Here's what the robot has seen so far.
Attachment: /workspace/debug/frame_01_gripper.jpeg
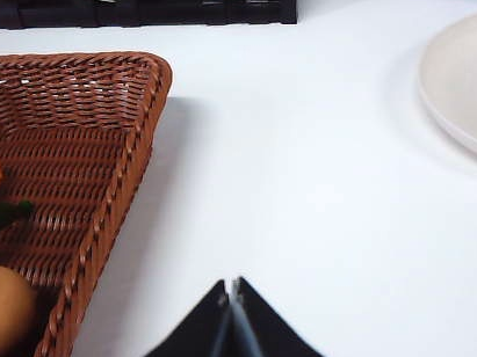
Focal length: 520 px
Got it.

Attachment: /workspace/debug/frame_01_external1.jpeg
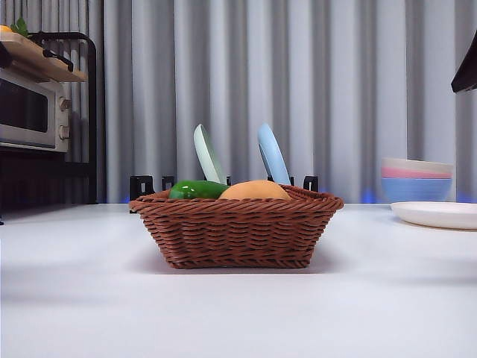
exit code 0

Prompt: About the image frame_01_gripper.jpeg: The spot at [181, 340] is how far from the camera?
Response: 95 millimeters from the camera.

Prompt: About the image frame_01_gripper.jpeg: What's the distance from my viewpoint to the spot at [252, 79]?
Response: 483 millimeters from the camera.

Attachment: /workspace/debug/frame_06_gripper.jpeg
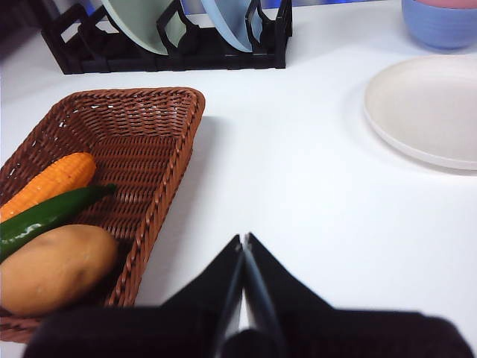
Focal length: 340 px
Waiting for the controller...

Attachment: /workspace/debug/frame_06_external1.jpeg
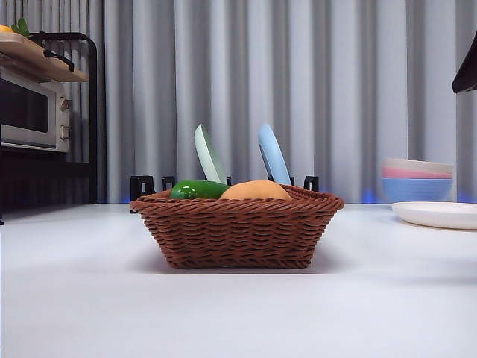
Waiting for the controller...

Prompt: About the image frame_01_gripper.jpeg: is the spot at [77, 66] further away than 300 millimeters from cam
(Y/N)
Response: Y

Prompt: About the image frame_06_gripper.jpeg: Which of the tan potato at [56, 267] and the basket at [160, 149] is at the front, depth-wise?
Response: The tan potato, I think.

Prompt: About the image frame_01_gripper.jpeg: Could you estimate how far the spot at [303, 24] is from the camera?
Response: The camera is 538 millimeters from the spot at [303, 24].

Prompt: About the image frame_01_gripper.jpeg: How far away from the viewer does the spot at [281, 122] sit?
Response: Around 435 millimeters.

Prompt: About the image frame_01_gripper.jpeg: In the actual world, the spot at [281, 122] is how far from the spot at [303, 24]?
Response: I get 154 millimeters.

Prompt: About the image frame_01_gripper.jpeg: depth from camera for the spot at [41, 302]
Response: It's 318 millimeters away.

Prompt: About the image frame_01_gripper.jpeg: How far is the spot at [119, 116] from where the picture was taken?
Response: Roughly 427 millimeters.

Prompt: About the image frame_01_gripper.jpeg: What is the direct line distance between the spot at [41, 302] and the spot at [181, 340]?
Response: It comes to 253 millimeters.

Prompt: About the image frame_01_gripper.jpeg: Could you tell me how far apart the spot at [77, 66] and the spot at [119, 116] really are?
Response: Around 49 millimeters, point to point.

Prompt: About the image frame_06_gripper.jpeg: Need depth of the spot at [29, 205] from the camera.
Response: That's 312 millimeters.

